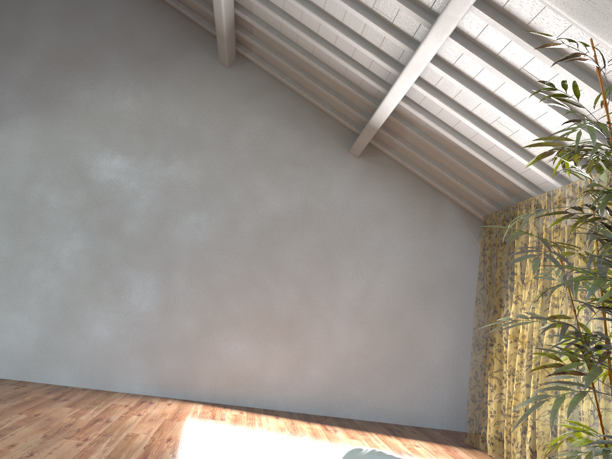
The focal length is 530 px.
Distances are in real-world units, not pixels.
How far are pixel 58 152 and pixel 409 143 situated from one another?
418 cm

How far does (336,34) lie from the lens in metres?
4.92

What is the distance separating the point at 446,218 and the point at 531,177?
5.50 feet

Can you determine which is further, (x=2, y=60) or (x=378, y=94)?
(x=2, y=60)

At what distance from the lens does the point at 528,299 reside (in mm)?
21973

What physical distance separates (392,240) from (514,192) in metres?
1.61

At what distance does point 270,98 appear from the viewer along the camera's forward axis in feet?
22.2

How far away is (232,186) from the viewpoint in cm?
654

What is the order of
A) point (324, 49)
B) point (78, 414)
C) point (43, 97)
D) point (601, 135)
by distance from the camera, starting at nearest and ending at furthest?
1. point (601, 135)
2. point (78, 414)
3. point (324, 49)
4. point (43, 97)

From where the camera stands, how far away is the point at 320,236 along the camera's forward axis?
6579mm

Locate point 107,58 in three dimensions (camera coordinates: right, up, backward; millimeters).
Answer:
(-2466, 2131, -6598)

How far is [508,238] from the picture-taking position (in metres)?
1.97

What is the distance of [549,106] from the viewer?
4039 mm

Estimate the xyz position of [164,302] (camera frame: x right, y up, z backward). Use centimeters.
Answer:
(-167, -86, -626)

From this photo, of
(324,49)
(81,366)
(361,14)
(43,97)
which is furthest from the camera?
(43,97)

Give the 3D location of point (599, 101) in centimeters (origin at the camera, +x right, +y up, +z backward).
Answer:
(210, 91, -378)

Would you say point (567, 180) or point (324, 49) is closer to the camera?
point (567, 180)

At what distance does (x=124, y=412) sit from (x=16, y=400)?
993 mm

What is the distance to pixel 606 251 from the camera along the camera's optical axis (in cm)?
185

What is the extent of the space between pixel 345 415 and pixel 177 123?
4.10m

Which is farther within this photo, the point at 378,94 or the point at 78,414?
the point at 378,94

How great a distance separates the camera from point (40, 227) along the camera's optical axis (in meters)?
6.22

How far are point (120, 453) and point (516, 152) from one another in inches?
163
